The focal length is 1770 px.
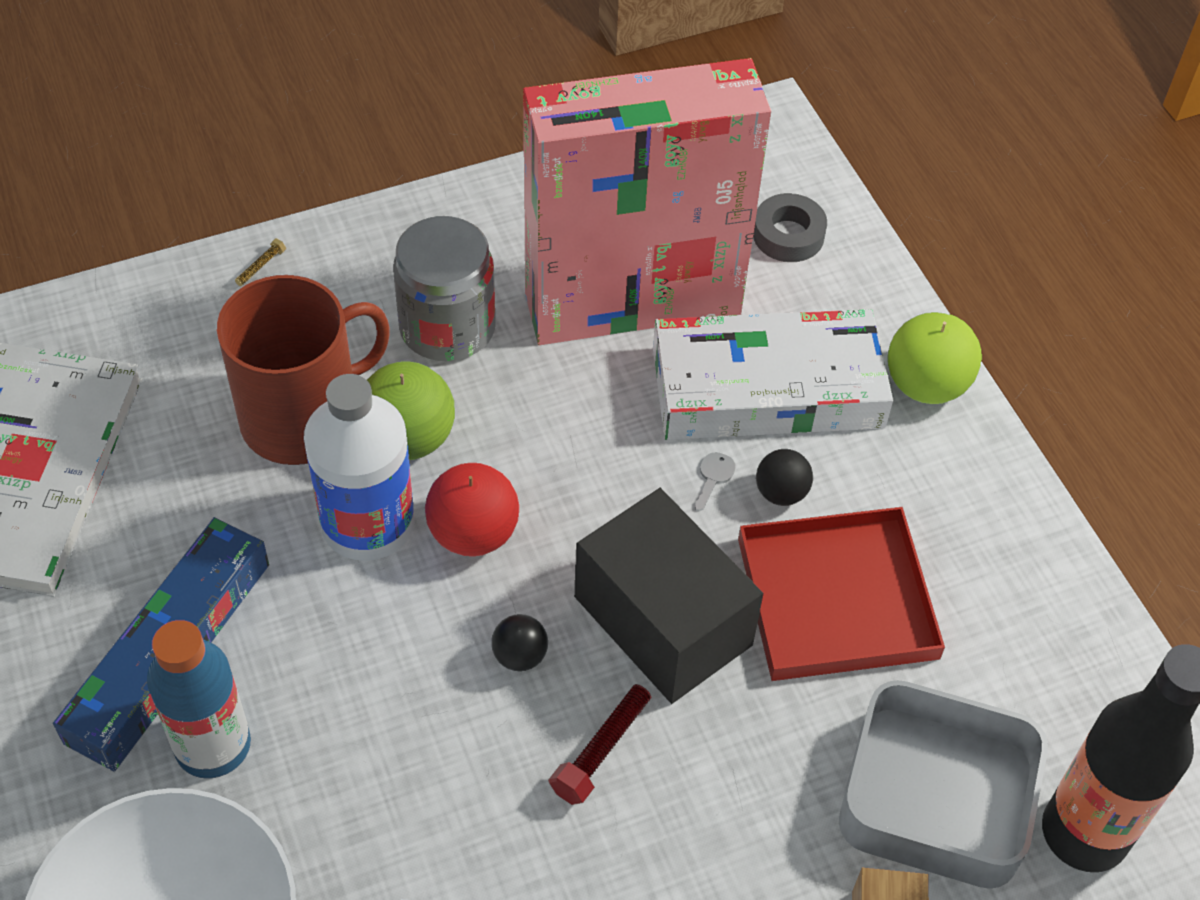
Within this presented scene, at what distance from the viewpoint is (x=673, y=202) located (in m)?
1.303

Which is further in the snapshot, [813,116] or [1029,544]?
[813,116]

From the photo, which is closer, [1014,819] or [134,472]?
[1014,819]

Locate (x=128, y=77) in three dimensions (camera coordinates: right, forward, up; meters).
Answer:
(-0.727, 2.727, 0.575)

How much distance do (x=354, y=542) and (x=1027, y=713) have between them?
491 mm

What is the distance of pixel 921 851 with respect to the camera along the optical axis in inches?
45.11

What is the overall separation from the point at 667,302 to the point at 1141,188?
149.2 centimetres

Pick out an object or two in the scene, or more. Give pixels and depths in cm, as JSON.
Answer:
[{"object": "bolt", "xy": [261, 261], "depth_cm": 144.0}, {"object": "ball", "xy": [519, 642], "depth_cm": 121.3}]

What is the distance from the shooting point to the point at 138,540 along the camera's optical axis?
4.249 ft

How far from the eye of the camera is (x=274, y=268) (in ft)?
4.749

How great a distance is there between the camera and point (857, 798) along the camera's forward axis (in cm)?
119.2

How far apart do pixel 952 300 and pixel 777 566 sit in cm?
131.3

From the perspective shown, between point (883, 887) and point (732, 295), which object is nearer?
point (883, 887)

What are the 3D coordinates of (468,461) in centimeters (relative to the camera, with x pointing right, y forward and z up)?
(-10.0, 134.4, -0.9)

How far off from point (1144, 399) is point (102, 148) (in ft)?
5.094

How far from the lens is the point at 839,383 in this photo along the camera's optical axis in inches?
53.13

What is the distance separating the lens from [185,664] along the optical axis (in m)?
1.083

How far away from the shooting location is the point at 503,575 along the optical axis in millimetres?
1287
